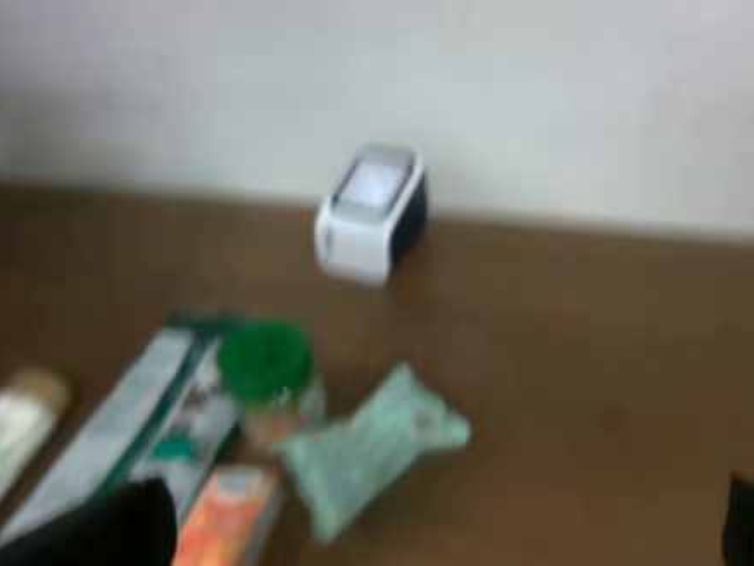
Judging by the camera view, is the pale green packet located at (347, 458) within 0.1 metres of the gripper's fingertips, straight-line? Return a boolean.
false

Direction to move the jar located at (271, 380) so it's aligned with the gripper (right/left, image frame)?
right

